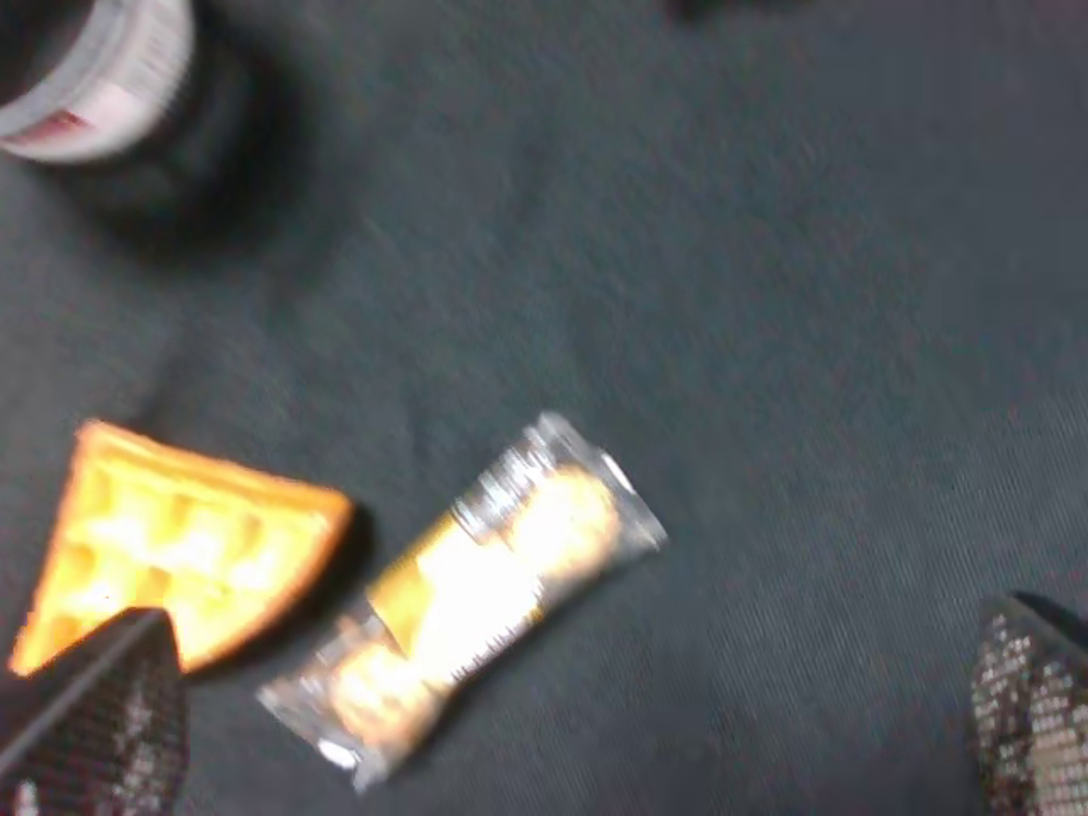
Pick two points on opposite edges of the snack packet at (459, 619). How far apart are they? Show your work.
True size ≈ 13.6 cm
Opposite edges: (323, 754), (616, 465)
Apparent size = √((616 - 323)² + (754 - 465)²) = 412 px
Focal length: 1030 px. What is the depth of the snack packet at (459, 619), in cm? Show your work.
Distance = focal length × true size / apparent size = 1030 × 13.6 / 412 = 34.0 cm
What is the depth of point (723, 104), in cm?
34.4
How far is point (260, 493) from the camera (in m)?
0.325
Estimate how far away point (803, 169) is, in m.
0.349
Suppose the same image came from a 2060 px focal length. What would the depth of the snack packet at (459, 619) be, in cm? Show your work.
Distance = focal length × true size / apparent size = 2060 × 13.6 / 412 = 68.0 cm
